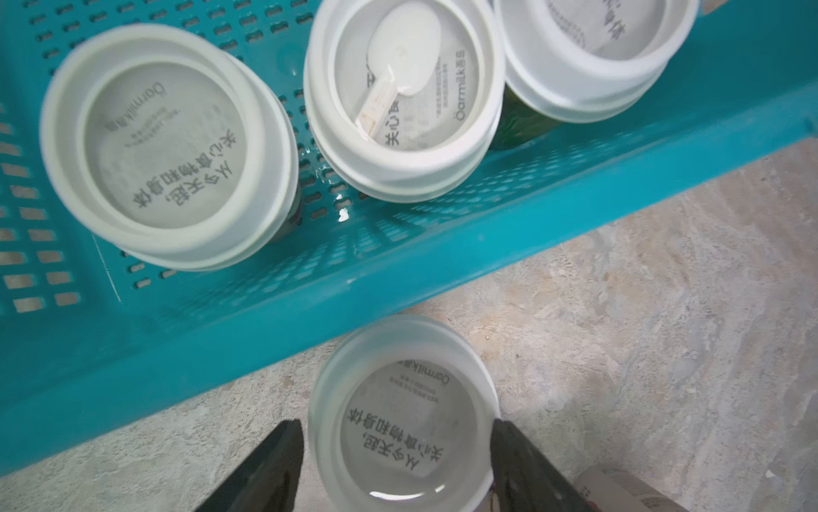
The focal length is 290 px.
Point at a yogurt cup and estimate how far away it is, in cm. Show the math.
Pixel: (168, 139)
Edges: (116, 244), (228, 54)
Size in the image = sqrt((228 - 116)^2 + (244 - 54)^2) = 221 px
True size: about 6.2 cm
Distance = focal length * true size / size in the image = 290 * 6.2 / 221 = 8.1 cm
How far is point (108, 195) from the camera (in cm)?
8.8
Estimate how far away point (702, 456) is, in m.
0.18
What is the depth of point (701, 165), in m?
0.08
